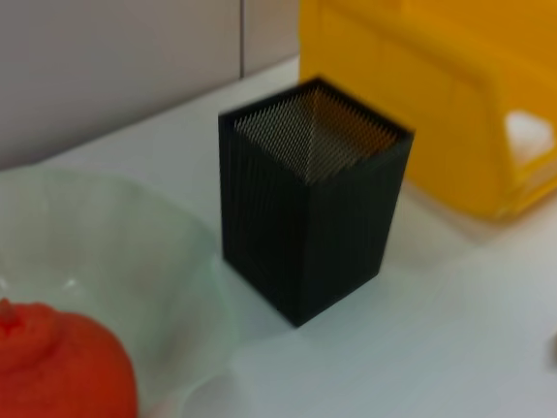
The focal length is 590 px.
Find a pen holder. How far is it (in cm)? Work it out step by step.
Pixel: (312, 160)
Edge pixels: (271, 302), (327, 83)
Size in pixels = sqrt((327 - 271)**2 + (302 - 83)**2) = 226 px
True size ~ 13.0 cm
Depth = focal length * true size / size in pixels = 590 * 13.0 / 226 = 33.9 cm
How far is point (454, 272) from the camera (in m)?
0.38
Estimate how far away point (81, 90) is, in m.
0.44
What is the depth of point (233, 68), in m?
0.53
